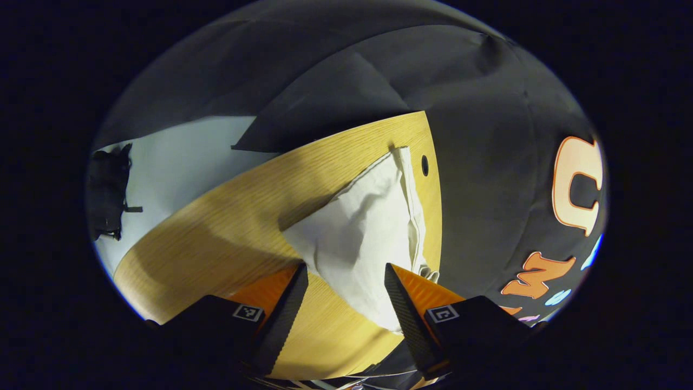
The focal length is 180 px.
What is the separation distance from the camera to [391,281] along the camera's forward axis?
118 millimetres

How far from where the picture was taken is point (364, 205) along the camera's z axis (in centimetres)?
19.6

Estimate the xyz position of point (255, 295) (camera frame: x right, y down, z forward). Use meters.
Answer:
(-0.056, 0.068, 0.080)

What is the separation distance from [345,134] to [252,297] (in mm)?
194

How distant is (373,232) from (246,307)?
163 millimetres

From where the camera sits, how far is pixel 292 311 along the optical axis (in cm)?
8.8

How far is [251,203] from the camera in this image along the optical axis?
0.115 m

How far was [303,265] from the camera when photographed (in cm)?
13.7

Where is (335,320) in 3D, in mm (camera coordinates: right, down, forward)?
(-15, 189, 180)

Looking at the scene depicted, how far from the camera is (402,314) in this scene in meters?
0.080

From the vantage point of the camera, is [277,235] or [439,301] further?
[277,235]

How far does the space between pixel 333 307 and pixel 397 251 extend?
0.447ft

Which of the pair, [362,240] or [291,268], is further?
[362,240]

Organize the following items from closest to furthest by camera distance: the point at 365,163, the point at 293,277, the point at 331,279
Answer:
the point at 293,277
the point at 331,279
the point at 365,163

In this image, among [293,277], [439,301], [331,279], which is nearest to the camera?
[439,301]

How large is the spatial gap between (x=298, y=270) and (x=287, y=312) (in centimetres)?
5.0

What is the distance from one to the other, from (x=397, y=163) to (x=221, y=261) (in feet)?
0.849

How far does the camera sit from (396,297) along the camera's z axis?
0.100 m

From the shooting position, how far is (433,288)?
8.9cm

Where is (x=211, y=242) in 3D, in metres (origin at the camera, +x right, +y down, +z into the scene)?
(-0.093, 0.035, 0.089)

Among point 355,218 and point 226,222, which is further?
point 355,218

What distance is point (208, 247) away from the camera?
8.7cm

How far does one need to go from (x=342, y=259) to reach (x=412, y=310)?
10.0cm
